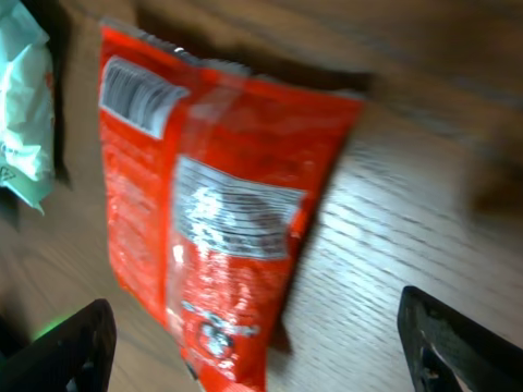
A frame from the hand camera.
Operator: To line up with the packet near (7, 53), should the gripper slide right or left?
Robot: left
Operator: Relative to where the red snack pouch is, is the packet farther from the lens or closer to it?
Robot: farther
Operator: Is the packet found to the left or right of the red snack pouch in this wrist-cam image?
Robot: left
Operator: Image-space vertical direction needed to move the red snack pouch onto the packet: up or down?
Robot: up
